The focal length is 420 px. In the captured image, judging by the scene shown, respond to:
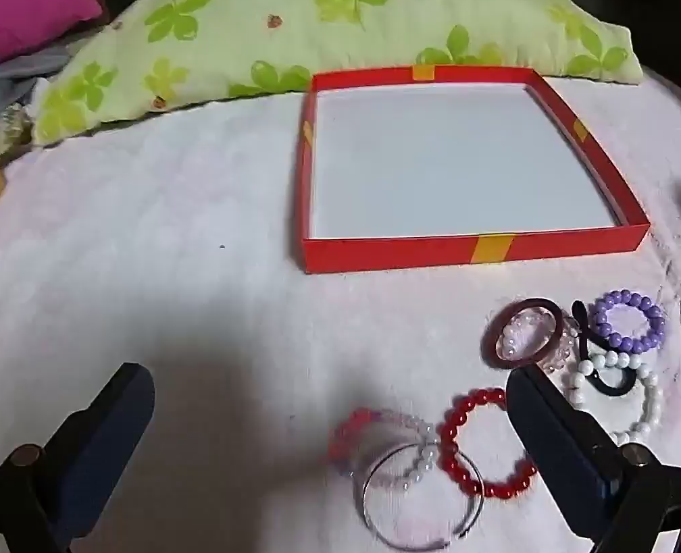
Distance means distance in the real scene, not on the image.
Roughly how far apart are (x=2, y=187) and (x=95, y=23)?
0.391 m

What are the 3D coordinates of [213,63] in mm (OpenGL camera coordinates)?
(-149, 248, -423)

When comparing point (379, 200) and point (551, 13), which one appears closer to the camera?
point (379, 200)

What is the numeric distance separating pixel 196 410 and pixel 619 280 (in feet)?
0.968

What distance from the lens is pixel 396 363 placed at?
0.791 ft

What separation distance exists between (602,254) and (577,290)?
0.042m

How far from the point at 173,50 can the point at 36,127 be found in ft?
0.858

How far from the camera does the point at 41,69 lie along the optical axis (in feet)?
1.732

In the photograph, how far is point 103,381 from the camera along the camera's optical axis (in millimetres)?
253

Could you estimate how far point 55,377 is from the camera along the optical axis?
0.846 feet

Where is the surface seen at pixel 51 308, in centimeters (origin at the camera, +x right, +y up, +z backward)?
(-25.4, -3.2, -30.1)

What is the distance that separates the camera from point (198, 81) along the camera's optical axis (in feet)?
1.411

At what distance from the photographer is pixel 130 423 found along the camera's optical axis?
9.2 cm

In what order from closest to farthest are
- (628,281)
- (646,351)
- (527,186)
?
(646,351), (628,281), (527,186)

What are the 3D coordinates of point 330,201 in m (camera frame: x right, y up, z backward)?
(-0.008, 0.059, -0.325)

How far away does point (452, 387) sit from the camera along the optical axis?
226 mm

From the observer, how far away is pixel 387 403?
0.744ft

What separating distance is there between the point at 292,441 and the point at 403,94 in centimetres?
36.0

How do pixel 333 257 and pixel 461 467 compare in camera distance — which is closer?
pixel 461 467

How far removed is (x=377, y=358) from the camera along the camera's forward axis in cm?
24.5

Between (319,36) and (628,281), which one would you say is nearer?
(628,281)

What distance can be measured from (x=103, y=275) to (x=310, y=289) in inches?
7.31

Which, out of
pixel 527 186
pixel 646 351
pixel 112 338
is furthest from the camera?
pixel 527 186
